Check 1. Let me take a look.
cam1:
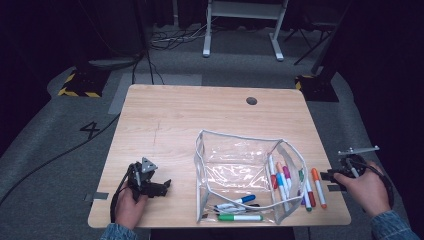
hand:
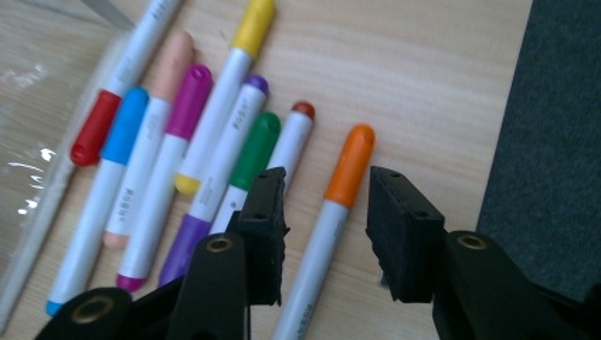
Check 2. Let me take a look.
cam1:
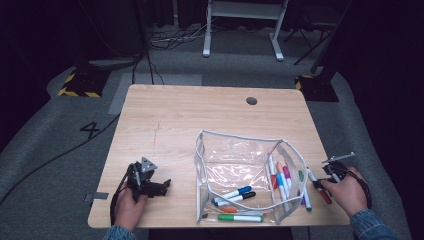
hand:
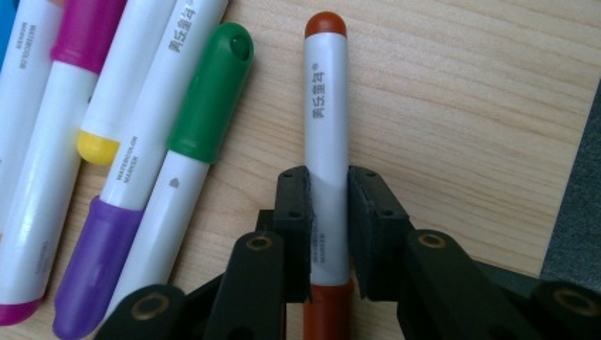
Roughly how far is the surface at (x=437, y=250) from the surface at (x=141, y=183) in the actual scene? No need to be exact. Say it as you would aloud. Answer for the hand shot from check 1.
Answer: One hundred sixty millimetres.
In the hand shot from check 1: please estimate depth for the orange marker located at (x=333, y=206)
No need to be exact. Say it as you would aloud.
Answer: One hundred sixty-three millimetres.
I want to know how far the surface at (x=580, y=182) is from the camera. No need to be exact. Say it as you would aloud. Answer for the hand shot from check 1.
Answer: Seven hundred eighty-eight millimetres.
